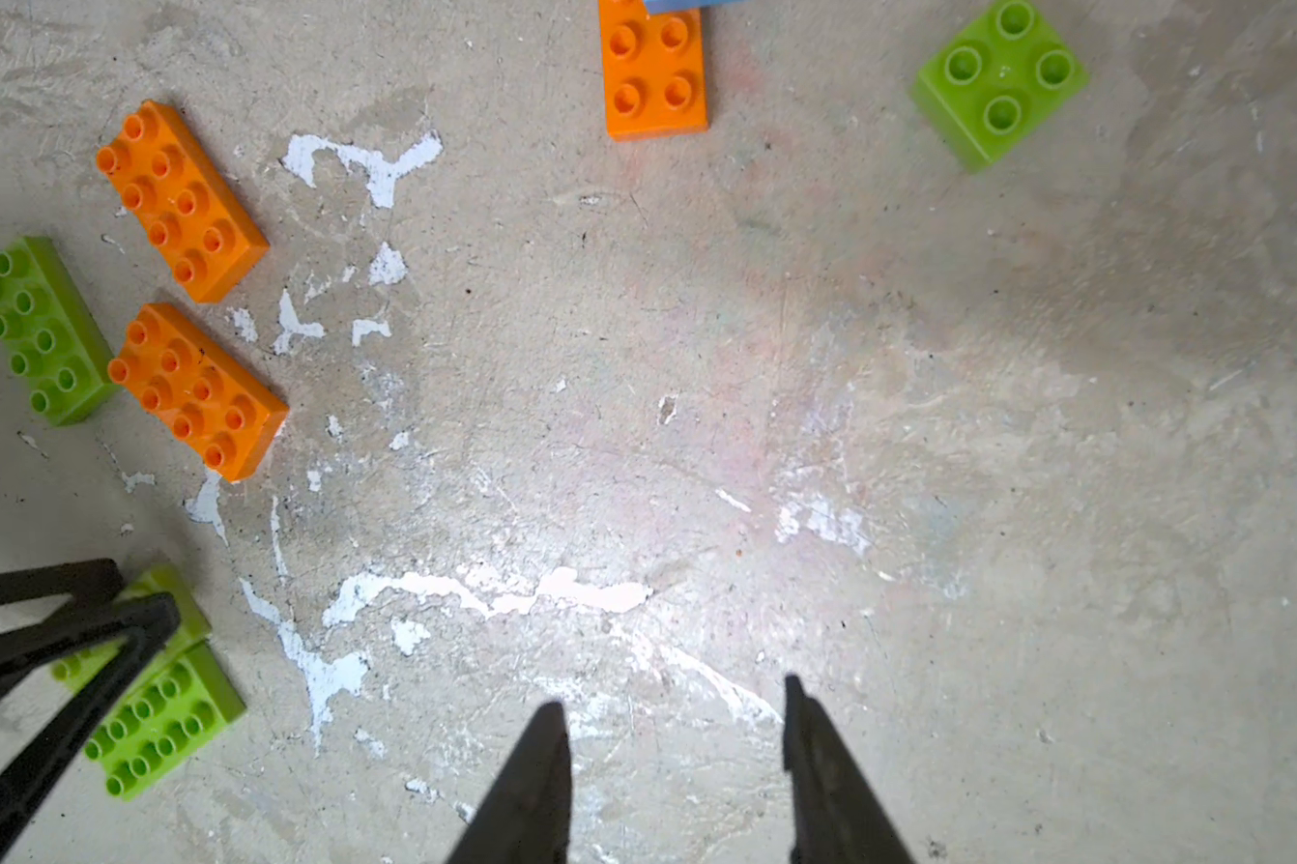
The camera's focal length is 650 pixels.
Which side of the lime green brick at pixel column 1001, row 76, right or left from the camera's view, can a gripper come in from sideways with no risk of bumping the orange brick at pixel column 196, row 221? Right.
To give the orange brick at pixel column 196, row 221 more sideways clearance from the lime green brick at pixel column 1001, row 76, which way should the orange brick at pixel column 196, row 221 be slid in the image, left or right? Left.
